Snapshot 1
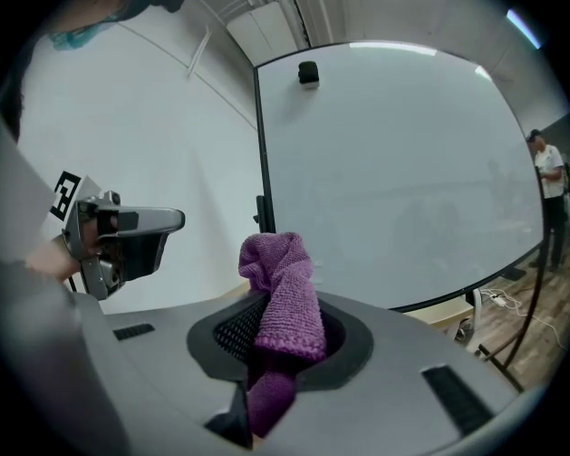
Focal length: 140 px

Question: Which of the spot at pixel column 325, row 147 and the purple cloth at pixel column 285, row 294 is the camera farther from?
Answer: the spot at pixel column 325, row 147

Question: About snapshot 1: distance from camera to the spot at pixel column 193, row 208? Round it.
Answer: 58 centimetres

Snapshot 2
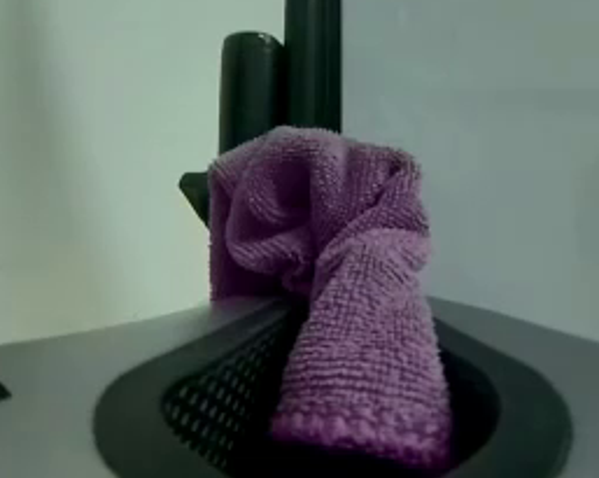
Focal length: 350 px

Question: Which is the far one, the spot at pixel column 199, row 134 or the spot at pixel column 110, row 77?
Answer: the spot at pixel column 199, row 134

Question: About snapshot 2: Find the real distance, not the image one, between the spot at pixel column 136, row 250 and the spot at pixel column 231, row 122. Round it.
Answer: 61 centimetres

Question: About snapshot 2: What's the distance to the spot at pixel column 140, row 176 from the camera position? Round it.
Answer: 65 centimetres

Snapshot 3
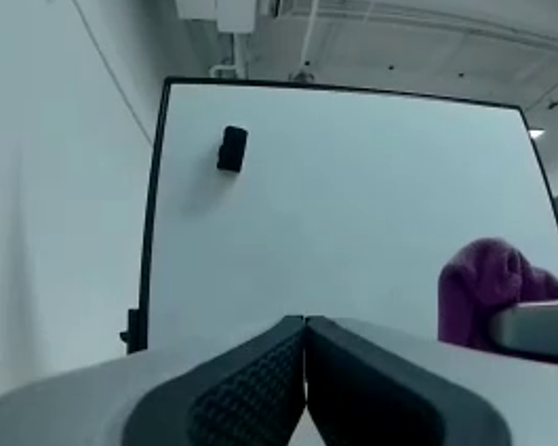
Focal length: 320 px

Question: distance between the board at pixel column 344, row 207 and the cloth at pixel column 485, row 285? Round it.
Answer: 60 centimetres

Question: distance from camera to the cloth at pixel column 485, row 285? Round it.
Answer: 16 centimetres

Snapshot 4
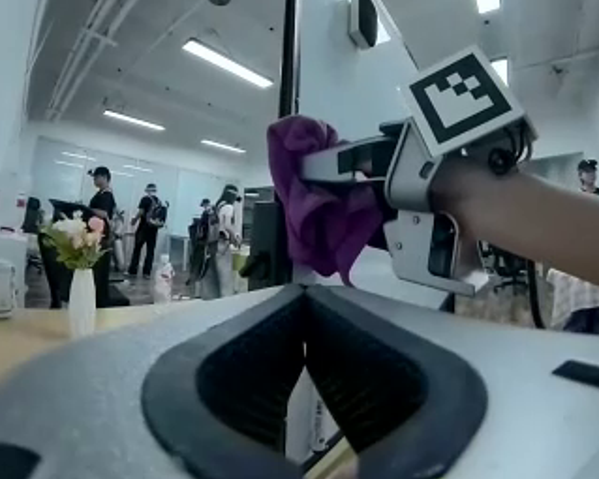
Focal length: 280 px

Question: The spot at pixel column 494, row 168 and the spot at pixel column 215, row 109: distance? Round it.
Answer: 593 centimetres

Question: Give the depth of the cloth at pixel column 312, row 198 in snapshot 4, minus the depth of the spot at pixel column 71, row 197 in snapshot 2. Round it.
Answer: -26 centimetres

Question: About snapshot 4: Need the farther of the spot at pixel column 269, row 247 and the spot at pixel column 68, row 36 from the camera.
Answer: the spot at pixel column 68, row 36

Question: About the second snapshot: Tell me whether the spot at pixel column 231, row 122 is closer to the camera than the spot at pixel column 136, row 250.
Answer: yes

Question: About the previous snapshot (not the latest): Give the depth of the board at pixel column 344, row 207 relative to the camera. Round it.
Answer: 75 centimetres

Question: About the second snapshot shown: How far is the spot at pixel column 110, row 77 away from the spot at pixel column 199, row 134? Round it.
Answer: 30 centimetres

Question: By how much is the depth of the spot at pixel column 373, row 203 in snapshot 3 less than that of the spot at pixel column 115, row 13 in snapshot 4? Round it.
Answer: 89 centimetres

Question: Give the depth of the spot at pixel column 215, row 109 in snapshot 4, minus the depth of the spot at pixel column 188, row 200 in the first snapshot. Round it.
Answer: 463 centimetres

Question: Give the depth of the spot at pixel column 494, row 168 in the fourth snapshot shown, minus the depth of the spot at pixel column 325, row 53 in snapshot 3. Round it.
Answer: -285 centimetres

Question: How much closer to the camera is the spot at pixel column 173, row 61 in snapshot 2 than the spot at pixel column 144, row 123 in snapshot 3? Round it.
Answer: 112 centimetres

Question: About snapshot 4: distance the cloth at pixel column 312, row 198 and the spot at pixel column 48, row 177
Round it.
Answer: 568 centimetres

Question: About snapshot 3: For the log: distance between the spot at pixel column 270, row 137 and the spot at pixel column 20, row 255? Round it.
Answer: 80 centimetres

